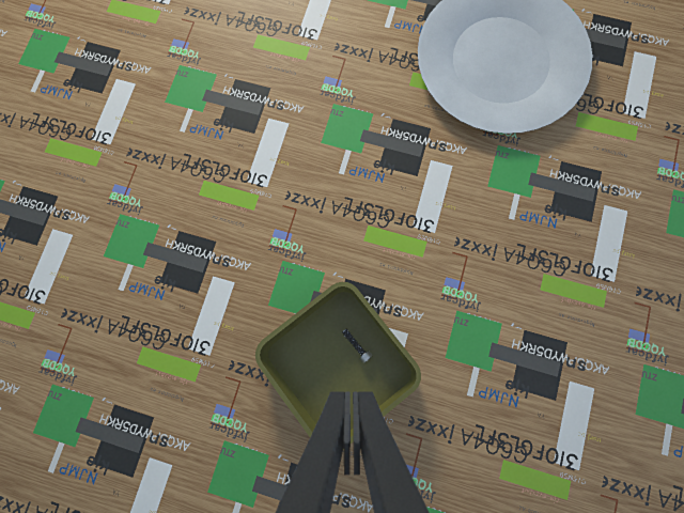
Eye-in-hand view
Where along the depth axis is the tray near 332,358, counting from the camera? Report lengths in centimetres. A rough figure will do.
~46 centimeters
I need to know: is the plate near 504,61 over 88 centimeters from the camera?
no
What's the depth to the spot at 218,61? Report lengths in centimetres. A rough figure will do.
~54 centimeters
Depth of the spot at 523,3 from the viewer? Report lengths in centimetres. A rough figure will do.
~53 centimeters
